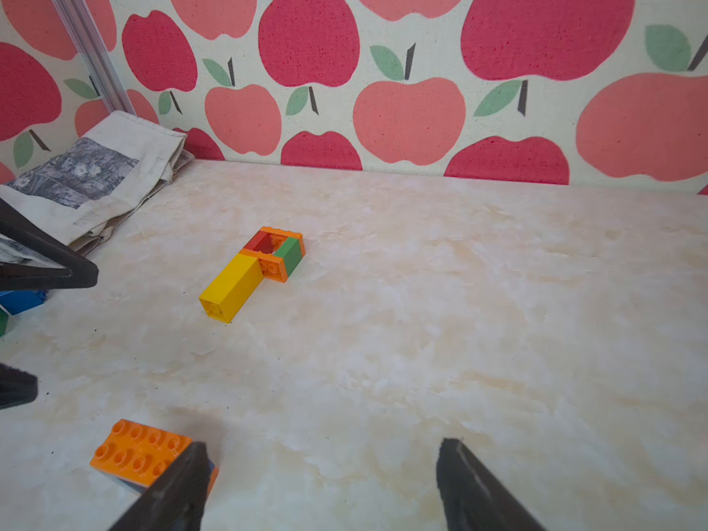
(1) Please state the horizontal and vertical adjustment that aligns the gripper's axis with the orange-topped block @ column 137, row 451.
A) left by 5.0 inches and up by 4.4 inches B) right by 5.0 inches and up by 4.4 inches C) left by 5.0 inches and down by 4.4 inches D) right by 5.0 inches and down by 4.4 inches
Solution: C) left by 5.0 inches and down by 4.4 inches
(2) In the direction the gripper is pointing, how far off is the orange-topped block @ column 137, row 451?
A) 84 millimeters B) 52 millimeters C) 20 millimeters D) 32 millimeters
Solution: A) 84 millimeters
